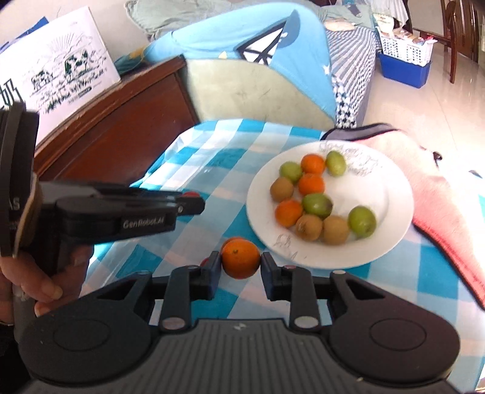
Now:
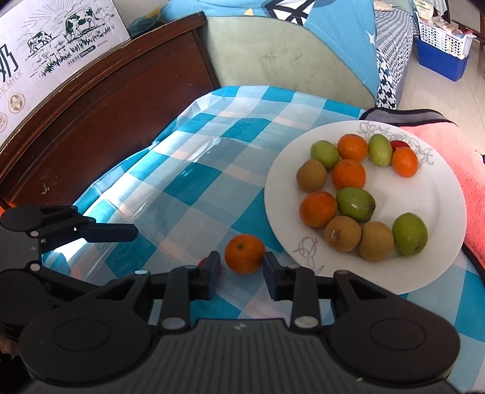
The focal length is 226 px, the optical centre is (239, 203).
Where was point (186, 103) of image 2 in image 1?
[172, 138]
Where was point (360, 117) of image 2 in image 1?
[321, 138]
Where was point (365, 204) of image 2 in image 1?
[324, 204]
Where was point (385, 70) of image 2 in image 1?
[342, 94]
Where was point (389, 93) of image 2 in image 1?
[347, 113]
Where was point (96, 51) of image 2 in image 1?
[92, 92]
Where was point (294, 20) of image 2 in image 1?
[261, 61]
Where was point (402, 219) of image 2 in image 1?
[354, 210]
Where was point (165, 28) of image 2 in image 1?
[152, 71]
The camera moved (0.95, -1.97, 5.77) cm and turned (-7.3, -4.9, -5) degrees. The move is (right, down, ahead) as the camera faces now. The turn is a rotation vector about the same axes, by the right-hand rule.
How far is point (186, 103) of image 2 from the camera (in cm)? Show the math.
Match in image 1: (172, 138)
Lens distortion: too large to triangulate
Estimated depth ≈ 39.8 cm
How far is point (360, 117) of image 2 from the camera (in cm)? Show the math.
Match in image 1: (321, 138)
Lens distortion: too large to triangulate
Estimated depth ≈ 26.3 cm
